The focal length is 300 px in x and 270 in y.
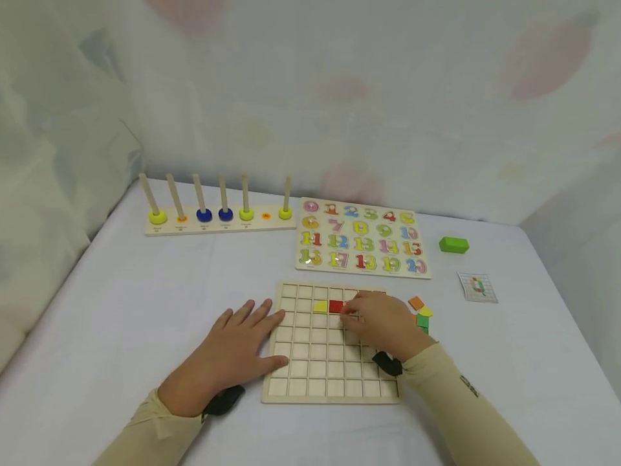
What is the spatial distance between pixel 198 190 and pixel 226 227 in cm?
10.8

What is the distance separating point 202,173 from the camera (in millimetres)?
784

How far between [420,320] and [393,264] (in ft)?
0.470

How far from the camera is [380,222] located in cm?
74.5

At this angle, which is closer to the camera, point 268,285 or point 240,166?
point 268,285

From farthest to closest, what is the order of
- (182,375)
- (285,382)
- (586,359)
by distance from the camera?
(586,359)
(285,382)
(182,375)

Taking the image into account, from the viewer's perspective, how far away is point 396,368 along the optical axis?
0.463 metres

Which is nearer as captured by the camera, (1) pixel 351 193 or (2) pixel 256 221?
(2) pixel 256 221

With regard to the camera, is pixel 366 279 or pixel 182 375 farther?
pixel 366 279

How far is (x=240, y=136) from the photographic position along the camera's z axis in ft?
2.230

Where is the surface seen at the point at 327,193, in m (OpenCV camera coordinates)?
(0.046, -0.113, 0.792)

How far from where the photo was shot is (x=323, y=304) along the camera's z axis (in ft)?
1.897

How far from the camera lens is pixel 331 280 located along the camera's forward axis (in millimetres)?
617

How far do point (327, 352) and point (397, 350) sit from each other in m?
0.140

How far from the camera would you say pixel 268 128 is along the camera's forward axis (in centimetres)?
65.2

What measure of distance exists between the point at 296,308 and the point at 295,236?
181mm

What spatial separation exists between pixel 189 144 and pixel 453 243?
66.4 centimetres

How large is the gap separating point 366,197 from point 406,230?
13.8 cm

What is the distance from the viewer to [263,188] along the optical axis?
81.4 centimetres

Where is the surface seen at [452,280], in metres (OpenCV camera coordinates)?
(0.322, 0.120, 0.656)

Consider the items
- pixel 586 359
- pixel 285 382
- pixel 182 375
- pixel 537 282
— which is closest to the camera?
pixel 182 375

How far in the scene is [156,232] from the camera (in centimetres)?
64.7

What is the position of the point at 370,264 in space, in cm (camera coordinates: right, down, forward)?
(13.3, 7.7, 65.5)
